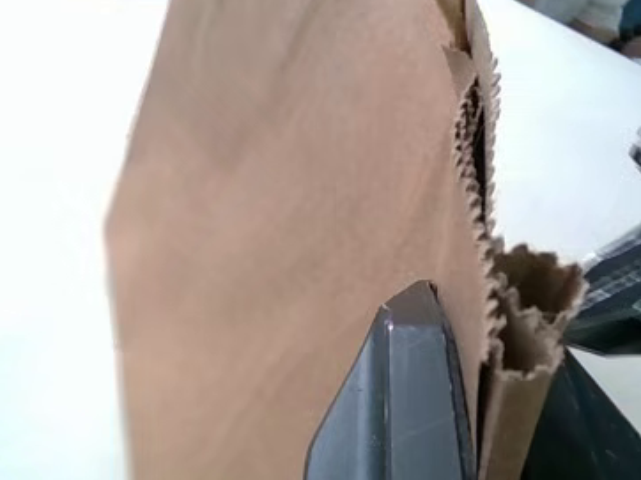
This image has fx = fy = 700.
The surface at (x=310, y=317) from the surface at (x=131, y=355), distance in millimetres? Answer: 105 mm.
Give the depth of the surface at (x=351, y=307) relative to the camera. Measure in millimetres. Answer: 114 mm.
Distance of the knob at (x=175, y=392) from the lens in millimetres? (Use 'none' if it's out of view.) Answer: none
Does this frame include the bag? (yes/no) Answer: Yes.
